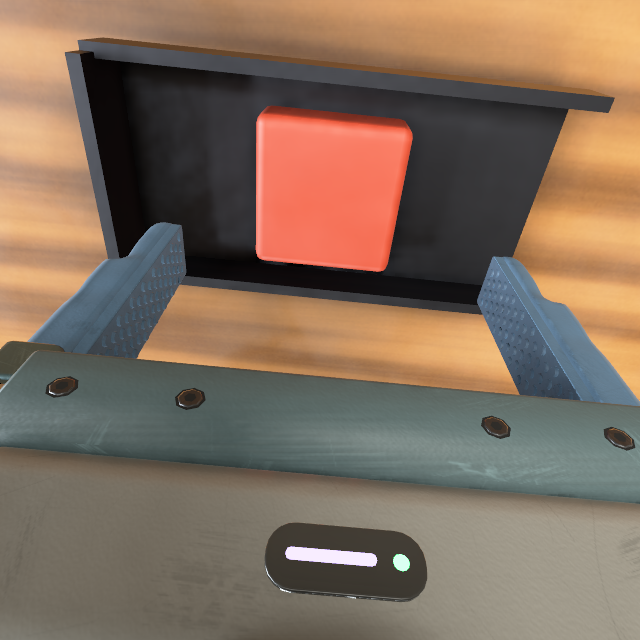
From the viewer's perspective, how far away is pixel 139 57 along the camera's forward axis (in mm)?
155

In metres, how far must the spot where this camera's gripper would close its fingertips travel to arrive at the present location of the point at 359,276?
0.059

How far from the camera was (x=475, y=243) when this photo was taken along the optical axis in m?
0.211

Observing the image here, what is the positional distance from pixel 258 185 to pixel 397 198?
2.24 inches

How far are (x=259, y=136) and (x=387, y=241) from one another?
6.7 cm

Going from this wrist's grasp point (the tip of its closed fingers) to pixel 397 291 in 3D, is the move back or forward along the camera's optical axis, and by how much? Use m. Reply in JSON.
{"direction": "forward", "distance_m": 0.049}

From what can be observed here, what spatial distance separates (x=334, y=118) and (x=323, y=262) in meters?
0.059

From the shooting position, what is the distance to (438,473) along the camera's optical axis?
0.210 feet

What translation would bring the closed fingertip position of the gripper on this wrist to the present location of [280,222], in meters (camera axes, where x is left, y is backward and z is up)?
(0.022, -0.024, 0.021)

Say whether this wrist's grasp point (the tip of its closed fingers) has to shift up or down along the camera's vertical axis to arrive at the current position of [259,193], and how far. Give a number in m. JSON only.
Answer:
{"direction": "up", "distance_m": 0.031}

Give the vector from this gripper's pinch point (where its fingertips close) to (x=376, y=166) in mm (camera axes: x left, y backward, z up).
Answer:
(-16, -9, 39)

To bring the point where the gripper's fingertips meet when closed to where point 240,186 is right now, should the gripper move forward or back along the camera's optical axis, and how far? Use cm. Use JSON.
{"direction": "forward", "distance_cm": 3.8}

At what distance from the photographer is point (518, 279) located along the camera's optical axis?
14.3 cm

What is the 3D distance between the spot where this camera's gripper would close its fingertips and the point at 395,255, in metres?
0.064

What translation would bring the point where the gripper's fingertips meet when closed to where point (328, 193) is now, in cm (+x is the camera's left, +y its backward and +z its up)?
(0.2, -1.6, 3.1)

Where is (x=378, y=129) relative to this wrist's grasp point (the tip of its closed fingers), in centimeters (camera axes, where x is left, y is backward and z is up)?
(-1.6, -0.2, 5.1)

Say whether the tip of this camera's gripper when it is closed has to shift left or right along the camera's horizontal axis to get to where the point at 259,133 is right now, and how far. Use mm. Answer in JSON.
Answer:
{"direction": "left", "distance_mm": 29}

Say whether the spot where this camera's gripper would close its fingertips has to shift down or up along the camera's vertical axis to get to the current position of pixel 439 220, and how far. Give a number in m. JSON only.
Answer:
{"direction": "up", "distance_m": 0.026}

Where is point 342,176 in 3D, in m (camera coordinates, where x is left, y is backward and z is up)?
(-0.009, -0.174, 0.057)

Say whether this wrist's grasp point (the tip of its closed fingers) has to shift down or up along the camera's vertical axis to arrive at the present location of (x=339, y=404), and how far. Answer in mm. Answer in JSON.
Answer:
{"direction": "down", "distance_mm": 35}
